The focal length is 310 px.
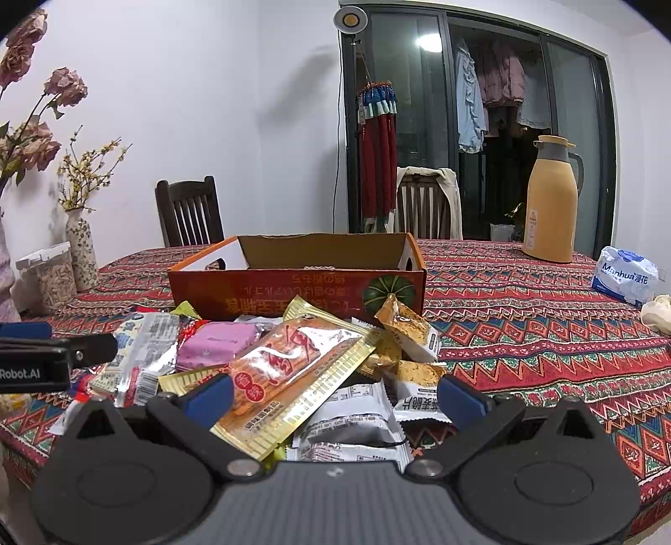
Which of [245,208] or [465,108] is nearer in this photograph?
[245,208]

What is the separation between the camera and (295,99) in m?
1.734

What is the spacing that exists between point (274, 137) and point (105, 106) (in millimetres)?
1383

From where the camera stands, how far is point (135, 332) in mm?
241

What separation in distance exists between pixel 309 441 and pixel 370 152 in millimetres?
1604

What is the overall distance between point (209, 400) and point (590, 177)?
288.4 cm

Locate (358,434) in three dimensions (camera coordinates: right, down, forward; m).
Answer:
(0.013, 0.080, 0.179)

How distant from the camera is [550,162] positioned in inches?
21.29

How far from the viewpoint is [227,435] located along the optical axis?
0.171m

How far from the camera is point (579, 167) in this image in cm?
55.3

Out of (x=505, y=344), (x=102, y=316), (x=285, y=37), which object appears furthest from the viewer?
(x=285, y=37)

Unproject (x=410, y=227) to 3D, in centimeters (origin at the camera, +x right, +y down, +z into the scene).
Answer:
(42.1, -42.9, 170.1)

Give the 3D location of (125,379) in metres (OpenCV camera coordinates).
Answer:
(-0.164, 0.059, 0.197)

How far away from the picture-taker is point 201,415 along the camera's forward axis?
9.5 cm

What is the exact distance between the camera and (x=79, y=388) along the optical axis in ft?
0.571

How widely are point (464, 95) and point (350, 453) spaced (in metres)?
2.746

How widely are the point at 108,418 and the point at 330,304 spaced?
292mm

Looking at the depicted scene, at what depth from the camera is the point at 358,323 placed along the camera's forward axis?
0.983 feet

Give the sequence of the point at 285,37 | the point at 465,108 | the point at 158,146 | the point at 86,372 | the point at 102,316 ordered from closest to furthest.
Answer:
the point at 86,372 → the point at 102,316 → the point at 158,146 → the point at 285,37 → the point at 465,108

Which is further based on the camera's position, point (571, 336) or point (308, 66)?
point (308, 66)

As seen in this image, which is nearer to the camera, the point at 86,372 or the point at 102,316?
the point at 86,372

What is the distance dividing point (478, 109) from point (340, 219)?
1.634 m

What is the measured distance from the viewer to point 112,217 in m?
0.724
